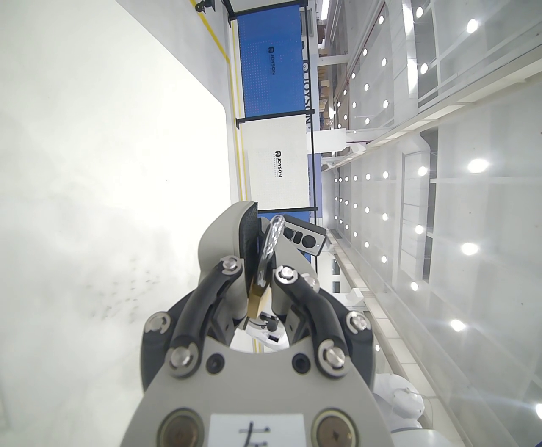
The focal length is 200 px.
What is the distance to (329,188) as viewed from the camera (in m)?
8.760

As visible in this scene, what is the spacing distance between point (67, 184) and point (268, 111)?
3284mm

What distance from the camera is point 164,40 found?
1391 mm

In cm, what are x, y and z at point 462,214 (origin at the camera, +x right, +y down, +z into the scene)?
(442.0, -20.2, 425.7)

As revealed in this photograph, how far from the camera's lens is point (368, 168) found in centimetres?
752.7

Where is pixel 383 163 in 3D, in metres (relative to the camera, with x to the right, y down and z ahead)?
(4.017, -2.027, 6.688)

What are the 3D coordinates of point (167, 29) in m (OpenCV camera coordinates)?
(-0.730, -1.462, 1.418)

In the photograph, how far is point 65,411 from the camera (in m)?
0.183

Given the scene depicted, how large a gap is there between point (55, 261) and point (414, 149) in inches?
279.99

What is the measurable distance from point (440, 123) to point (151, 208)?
6642 millimetres

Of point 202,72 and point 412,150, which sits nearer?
point 202,72

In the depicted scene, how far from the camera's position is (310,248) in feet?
0.890

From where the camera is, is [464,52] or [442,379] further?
[442,379]

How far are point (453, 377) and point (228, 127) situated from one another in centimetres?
728.9

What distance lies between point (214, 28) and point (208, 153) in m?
2.776

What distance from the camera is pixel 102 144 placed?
23.7 cm

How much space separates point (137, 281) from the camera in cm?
29.5

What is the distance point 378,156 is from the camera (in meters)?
6.909

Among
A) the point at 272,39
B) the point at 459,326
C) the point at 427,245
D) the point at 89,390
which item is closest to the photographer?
the point at 89,390

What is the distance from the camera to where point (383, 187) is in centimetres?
681.7

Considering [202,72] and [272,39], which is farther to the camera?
[272,39]

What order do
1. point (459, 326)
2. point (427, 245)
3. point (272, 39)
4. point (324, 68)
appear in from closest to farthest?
point (272, 39) < point (459, 326) < point (427, 245) < point (324, 68)

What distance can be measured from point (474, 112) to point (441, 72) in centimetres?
122.6
